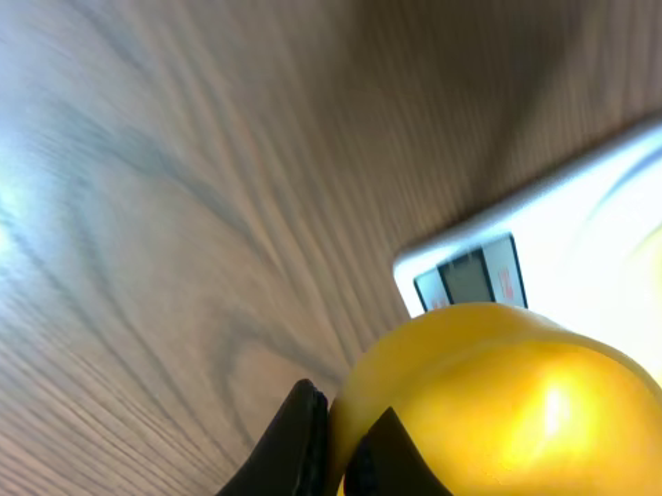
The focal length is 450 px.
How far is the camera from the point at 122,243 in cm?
18.5

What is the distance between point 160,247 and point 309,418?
139mm

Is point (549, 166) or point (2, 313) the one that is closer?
point (2, 313)

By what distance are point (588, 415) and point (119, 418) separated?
0.702ft

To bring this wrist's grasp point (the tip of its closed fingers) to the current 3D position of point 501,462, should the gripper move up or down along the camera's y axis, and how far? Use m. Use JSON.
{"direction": "down", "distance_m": 0.018}

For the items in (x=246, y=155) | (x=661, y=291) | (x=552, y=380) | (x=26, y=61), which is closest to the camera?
(x=552, y=380)

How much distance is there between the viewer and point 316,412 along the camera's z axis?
0.257 ft

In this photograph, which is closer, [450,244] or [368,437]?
[368,437]

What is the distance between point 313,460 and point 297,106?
14.4cm

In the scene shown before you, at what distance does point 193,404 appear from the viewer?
23.8 centimetres

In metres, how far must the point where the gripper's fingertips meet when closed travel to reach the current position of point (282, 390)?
0.167

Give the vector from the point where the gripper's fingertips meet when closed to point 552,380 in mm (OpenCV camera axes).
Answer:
(50, -3, 7)

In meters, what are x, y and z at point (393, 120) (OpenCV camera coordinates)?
(0.028, -0.056, 0.197)

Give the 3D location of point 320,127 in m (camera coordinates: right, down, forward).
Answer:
(-0.004, -0.051, 0.188)

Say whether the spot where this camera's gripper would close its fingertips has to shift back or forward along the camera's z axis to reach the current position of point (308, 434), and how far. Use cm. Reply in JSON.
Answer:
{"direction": "back", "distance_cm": 2.7}

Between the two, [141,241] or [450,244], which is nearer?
[141,241]

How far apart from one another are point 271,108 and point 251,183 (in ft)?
0.106

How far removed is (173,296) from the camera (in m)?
0.204

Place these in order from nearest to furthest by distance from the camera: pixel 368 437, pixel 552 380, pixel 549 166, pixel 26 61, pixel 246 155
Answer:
pixel 368 437 < pixel 552 380 < pixel 26 61 < pixel 246 155 < pixel 549 166

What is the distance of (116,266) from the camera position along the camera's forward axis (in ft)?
0.622

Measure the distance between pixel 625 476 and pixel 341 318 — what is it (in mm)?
153

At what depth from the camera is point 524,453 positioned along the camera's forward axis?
0.346ft

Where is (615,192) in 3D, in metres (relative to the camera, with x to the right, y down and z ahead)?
(0.143, -0.028, 0.221)

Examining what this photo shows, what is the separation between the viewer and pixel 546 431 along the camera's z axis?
0.105 meters

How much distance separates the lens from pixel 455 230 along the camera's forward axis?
0.732ft

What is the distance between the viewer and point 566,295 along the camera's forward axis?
251mm

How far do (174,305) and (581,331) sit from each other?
0.755 ft
